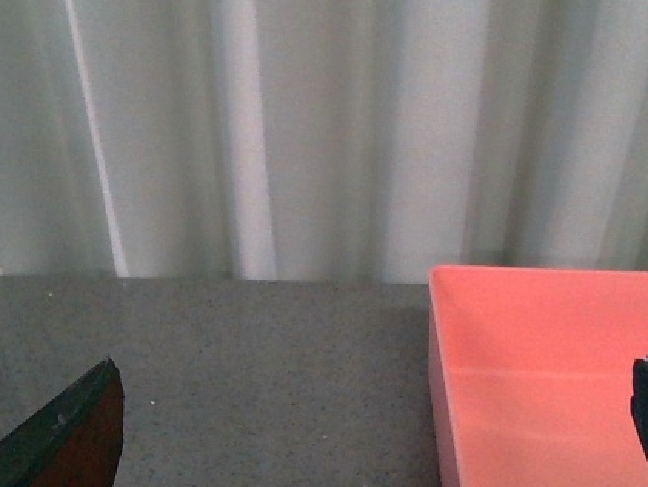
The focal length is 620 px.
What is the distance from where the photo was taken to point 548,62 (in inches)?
22.59

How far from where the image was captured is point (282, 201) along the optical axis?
24.88 inches

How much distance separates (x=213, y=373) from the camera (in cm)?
54.3

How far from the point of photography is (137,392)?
0.522 meters

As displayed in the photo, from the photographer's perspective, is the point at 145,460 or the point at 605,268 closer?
the point at 145,460

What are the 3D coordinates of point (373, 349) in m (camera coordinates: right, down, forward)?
(0.046, 0.098, 0.574)

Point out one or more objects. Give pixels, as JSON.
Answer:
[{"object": "bin", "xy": [591, 446]}]

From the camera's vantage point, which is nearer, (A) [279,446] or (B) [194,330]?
(A) [279,446]

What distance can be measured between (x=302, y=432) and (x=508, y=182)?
0.340m

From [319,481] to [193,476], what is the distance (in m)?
0.092

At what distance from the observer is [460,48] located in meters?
0.538

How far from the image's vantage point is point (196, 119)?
2.081ft

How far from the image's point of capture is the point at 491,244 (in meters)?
0.679

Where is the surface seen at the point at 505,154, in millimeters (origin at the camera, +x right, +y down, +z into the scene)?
(184, -90, 623)

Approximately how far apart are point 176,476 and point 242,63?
13.94 inches

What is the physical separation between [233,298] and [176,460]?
213mm

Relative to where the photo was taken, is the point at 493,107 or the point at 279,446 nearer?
the point at 279,446

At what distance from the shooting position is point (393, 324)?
1.996 feet
